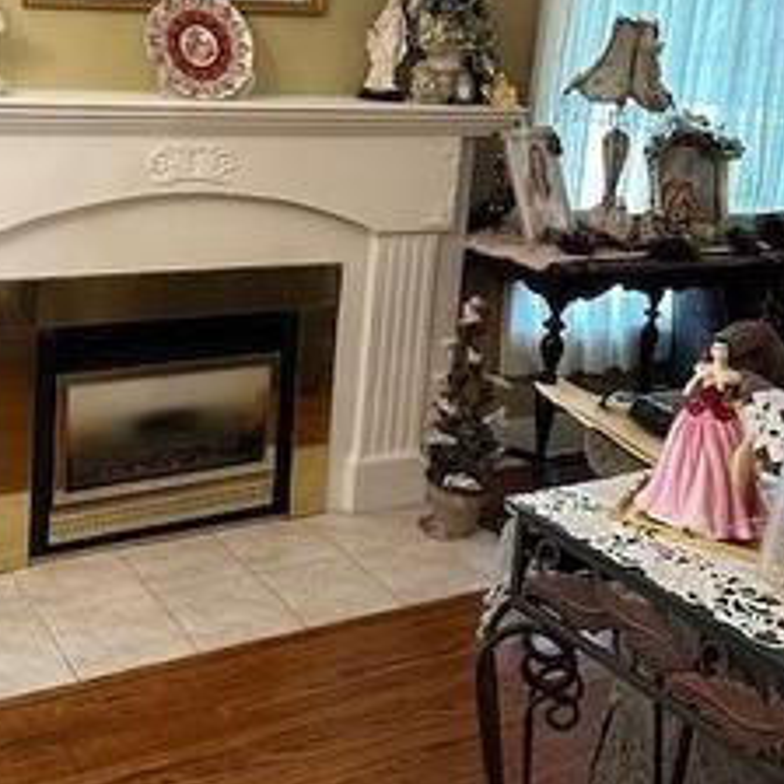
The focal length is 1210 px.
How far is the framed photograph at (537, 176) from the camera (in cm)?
373.6
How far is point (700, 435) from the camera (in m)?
1.628
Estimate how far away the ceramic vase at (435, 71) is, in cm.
357.2
